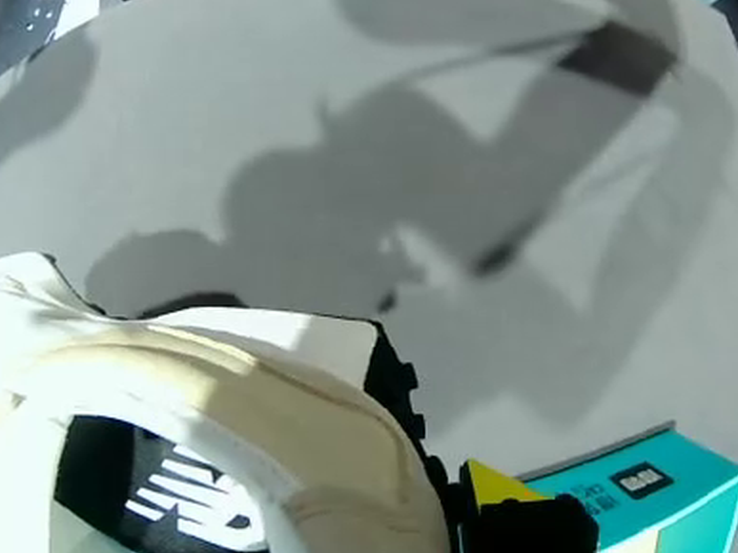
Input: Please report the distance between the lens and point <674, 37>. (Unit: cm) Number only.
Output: 36.3
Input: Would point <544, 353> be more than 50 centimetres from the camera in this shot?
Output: No.
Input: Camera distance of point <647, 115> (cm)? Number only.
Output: 36.6
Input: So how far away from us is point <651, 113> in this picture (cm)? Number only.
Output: 36.5
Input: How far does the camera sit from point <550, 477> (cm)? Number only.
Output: 36.2
